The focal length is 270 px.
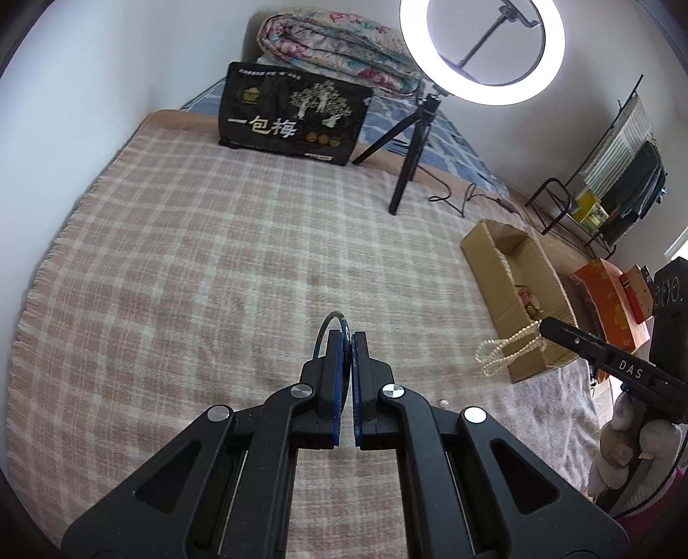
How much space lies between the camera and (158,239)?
0.241 metres

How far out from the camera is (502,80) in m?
0.267

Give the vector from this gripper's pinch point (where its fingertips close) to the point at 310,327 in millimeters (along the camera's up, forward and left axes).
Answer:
(-20, 121, 33)

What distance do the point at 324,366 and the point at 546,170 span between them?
98.96 inches

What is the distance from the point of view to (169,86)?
0.367 m

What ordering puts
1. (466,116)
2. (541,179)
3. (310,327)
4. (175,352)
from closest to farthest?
(175,352) → (310,327) → (466,116) → (541,179)

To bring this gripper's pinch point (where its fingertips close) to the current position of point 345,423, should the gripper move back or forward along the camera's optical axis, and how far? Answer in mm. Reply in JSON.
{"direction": "forward", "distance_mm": 77}

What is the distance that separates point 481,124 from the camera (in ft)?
4.729

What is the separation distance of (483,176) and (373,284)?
0.697m

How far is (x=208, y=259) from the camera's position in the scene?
0.253m

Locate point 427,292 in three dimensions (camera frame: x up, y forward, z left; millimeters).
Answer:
(-27, 332, -107)

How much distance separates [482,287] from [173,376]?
0.409 metres

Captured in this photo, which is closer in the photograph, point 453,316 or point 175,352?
point 175,352

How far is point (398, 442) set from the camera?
64mm

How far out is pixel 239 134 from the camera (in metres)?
0.363

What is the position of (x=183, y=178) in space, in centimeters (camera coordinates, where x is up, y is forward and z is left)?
(12.9, 30.4, 22.5)

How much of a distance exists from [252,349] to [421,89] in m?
1.180

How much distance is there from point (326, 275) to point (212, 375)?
6.34 inches

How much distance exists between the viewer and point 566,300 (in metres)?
0.352

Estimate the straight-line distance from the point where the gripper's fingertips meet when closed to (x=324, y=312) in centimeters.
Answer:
13.9

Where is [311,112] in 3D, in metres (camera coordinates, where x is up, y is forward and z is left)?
(0.251, 0.364, 0.052)

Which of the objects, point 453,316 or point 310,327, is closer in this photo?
point 310,327

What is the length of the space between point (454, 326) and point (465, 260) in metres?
0.140

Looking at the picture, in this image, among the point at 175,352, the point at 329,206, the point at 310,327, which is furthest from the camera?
the point at 329,206

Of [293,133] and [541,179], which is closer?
[293,133]

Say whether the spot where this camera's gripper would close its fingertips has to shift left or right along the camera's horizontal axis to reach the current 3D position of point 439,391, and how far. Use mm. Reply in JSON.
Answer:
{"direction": "right", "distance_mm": 102}

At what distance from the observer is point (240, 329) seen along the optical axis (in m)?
0.225
